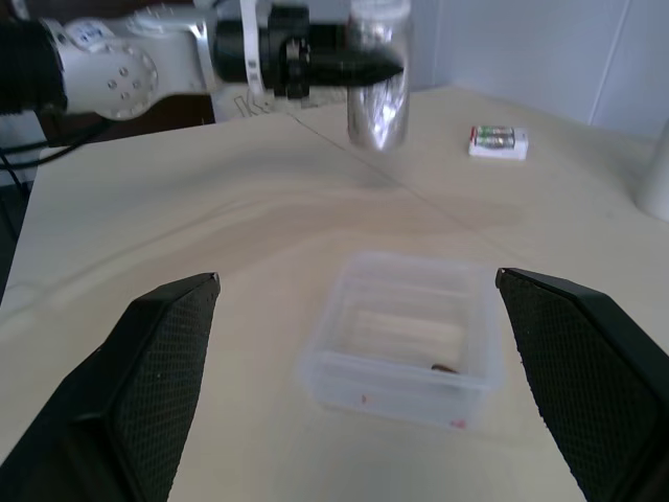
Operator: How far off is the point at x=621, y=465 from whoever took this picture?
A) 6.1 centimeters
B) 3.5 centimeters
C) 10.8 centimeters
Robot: A
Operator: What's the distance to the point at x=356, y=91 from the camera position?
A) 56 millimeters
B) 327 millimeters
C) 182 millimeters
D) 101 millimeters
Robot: B
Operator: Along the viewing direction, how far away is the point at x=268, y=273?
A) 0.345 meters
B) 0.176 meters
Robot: A
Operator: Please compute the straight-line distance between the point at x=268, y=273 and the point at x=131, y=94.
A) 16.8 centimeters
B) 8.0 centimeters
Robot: A
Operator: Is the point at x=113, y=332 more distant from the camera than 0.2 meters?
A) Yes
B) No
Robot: B
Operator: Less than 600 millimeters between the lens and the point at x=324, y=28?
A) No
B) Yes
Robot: B
